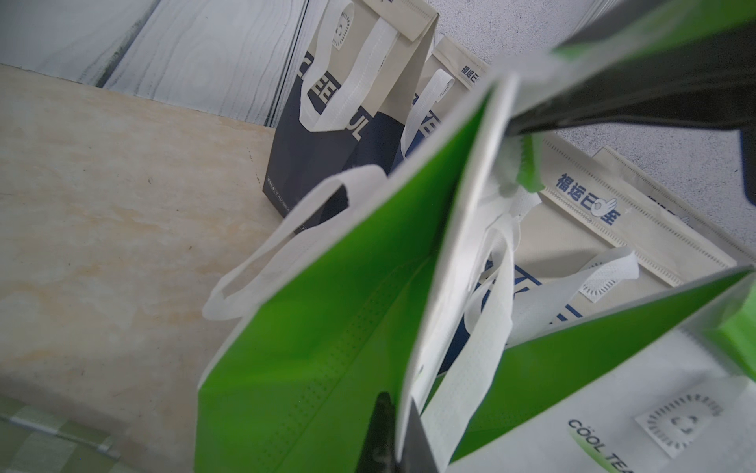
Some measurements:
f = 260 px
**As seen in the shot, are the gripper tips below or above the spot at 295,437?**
In the shot, the gripper tips are above the spot at 295,437.

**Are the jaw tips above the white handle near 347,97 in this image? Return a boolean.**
False.

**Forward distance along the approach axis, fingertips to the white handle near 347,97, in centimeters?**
I'd say 21.3 cm.

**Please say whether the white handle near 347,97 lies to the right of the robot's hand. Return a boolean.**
False

